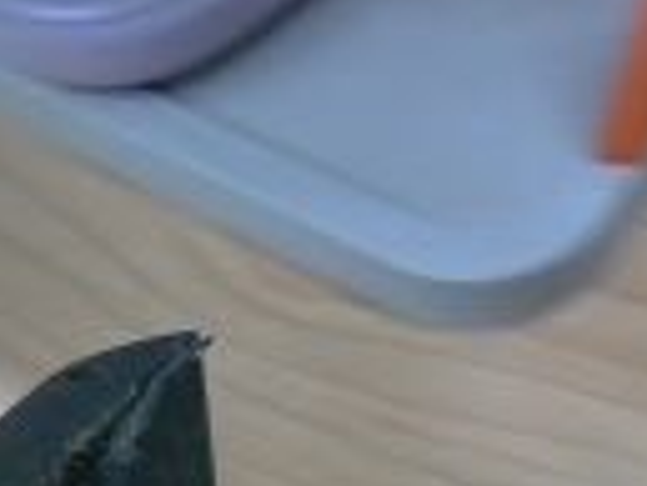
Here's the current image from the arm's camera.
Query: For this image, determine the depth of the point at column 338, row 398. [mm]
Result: From where the picture was taken, the point at column 338, row 398 is about 153 mm away.
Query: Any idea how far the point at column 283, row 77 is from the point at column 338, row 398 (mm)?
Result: The 3D distance between the point at column 283, row 77 and the point at column 338, row 398 comes to 55 mm.
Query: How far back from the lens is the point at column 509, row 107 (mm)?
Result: From the lens, the point at column 509, row 107 is about 166 mm away.
